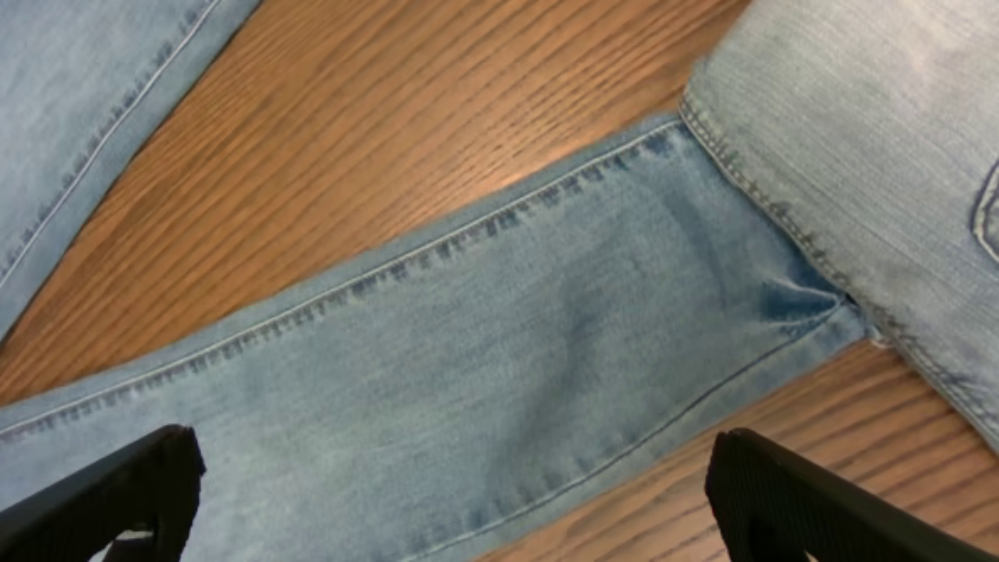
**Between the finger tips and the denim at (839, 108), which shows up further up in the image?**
In the image, the denim at (839, 108) appears further up.

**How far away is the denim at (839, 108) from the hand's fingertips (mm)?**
It measures 215 mm.

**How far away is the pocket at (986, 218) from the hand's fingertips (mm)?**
It measures 230 mm.

